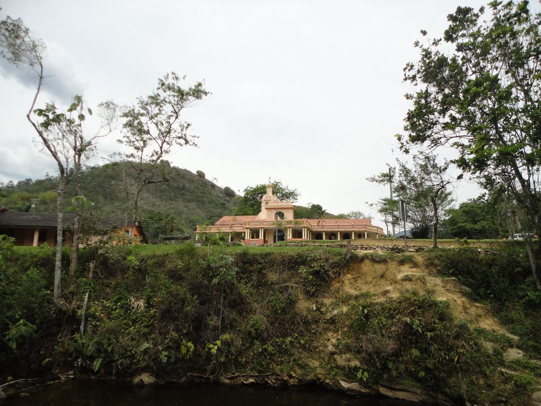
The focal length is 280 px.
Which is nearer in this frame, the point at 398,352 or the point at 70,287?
the point at 398,352

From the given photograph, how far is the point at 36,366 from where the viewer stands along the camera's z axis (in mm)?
9273

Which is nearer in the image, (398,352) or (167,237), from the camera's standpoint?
(398,352)

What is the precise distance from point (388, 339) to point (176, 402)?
254 inches

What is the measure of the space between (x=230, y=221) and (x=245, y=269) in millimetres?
21821

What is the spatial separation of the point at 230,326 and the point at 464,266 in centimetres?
895

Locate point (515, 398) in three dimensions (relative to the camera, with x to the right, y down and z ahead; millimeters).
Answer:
(6049, 4823, 7000)

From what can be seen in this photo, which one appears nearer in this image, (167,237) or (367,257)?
(367,257)

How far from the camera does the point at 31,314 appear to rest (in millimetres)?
9852

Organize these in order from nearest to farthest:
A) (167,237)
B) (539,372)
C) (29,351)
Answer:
(539,372) < (29,351) < (167,237)

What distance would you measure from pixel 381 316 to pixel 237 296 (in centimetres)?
500

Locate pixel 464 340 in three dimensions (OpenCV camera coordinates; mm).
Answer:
(5640, 3986, 8219)

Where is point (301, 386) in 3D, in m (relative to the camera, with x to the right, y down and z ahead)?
(0.97, 5.72, 8.86)

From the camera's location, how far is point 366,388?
333 inches

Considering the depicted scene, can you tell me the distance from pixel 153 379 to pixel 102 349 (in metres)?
1.95

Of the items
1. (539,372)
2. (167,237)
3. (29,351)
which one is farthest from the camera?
(167,237)

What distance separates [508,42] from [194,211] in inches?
2079

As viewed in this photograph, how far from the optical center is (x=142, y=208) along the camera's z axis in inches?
791

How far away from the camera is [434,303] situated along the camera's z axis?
29.2 ft

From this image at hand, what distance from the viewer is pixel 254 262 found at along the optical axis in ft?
38.7

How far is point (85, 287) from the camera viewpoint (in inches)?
422

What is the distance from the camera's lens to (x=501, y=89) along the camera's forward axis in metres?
9.88

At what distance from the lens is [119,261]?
38.8 ft
